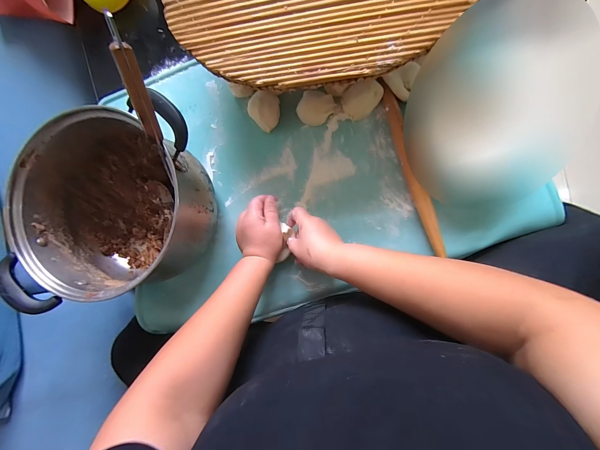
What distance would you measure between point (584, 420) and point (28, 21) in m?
1.116

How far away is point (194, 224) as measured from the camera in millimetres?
388

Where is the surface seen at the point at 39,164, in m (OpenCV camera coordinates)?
(-0.380, -0.089, 0.387)

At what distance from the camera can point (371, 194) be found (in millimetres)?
438

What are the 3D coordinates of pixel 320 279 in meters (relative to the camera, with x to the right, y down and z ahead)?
(0.035, 0.091, 0.443)

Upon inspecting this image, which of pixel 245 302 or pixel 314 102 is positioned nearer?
pixel 245 302

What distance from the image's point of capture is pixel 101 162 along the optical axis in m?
0.443

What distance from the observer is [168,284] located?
1.546 ft

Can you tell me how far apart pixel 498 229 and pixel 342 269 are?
0.270 m

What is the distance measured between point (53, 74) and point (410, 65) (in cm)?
88.5

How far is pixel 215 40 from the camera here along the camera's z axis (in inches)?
13.77

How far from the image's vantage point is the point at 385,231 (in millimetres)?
430

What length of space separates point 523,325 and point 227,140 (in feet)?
1.537

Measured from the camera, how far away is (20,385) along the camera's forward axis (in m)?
0.606

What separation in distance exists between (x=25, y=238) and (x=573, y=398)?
603mm

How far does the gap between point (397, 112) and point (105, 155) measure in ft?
1.567

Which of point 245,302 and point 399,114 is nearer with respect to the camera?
point 245,302

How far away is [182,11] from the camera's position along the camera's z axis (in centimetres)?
36.0

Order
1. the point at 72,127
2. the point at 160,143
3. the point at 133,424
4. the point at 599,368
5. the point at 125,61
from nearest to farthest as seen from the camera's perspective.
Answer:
the point at 599,368
the point at 133,424
the point at 125,61
the point at 160,143
the point at 72,127

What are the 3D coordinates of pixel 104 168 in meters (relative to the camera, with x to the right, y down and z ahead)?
(-0.331, -0.096, 0.451)

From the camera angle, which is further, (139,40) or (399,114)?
(139,40)

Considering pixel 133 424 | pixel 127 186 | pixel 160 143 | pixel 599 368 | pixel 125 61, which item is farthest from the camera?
pixel 127 186

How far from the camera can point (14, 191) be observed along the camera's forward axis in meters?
0.370
